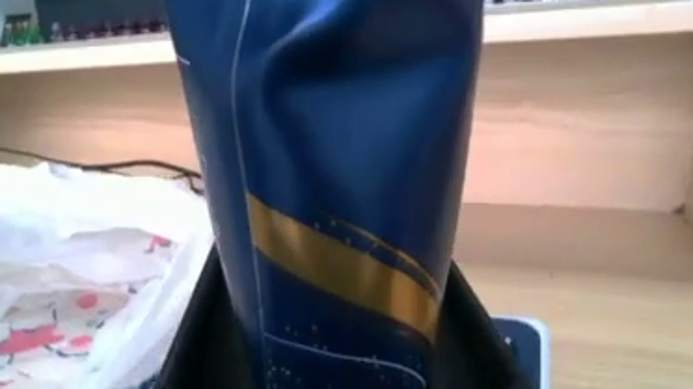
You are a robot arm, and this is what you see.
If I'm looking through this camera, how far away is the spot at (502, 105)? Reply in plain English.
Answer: That's 55.2 cm.
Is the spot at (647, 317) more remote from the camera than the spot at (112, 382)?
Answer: yes
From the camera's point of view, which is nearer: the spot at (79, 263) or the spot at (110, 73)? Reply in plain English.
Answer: The spot at (79, 263) is closest.
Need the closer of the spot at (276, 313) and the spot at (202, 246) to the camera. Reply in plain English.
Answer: The spot at (276, 313) is closer to the camera.
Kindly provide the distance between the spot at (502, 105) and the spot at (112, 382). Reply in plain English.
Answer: Around 40.6 cm, point to point.
